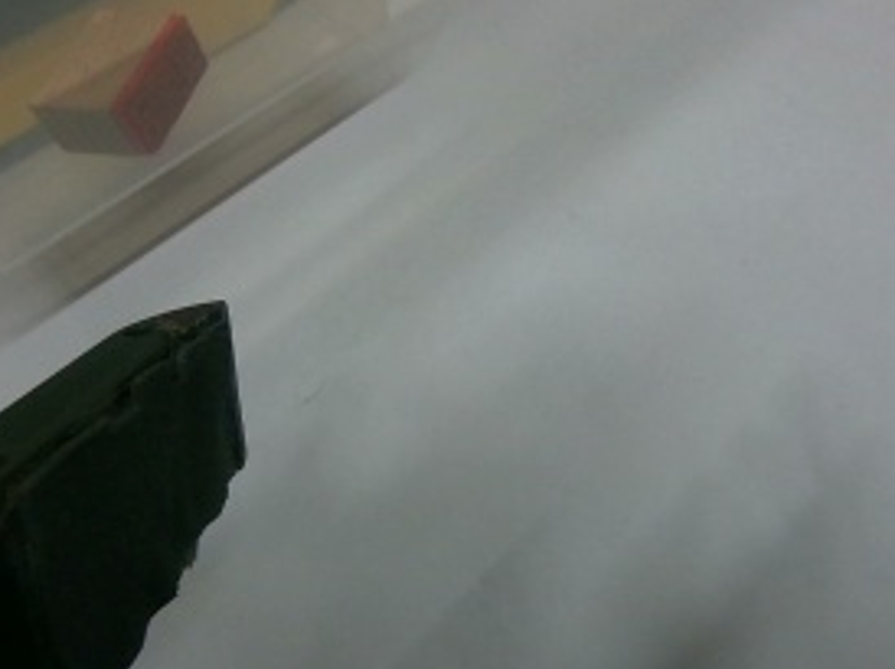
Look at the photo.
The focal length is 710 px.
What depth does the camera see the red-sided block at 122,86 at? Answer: Estimated at 15.0 centimetres.
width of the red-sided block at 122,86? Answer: Just about 2.6 centimetres.
